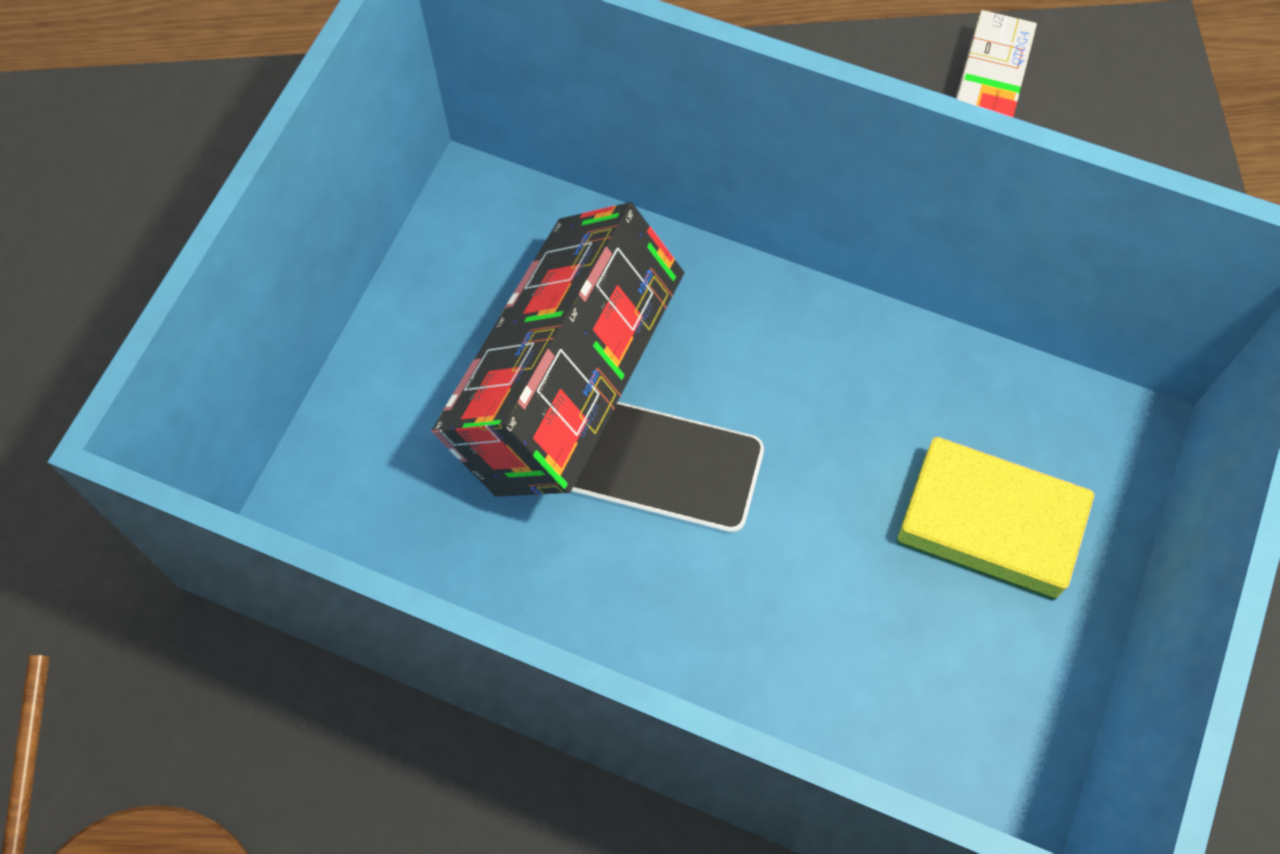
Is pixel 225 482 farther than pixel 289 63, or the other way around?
pixel 289 63

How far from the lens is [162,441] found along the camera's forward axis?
2.661ft

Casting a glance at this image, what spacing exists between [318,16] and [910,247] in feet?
5.139

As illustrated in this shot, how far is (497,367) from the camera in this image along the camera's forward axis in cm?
88.7

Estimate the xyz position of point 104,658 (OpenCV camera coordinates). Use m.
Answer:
(-0.348, 0.150, 0.913)

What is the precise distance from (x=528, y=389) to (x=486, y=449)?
4.9cm

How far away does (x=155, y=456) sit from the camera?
810 millimetres

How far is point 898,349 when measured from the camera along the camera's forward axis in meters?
0.995

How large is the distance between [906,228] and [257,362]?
0.430 m

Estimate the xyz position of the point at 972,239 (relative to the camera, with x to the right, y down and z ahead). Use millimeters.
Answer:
(215, -121, 909)

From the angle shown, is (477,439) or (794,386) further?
(794,386)

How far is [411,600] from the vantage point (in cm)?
69.9

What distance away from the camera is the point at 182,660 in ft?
2.992

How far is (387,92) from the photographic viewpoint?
929 millimetres

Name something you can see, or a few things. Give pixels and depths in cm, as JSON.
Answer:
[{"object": "sponge", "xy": [996, 518], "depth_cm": 91.1}, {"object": "box", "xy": [561, 354], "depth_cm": 87.5}]

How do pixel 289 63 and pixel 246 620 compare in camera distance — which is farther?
pixel 289 63

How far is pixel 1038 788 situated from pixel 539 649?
1.207 feet

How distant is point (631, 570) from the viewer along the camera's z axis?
3.054 ft
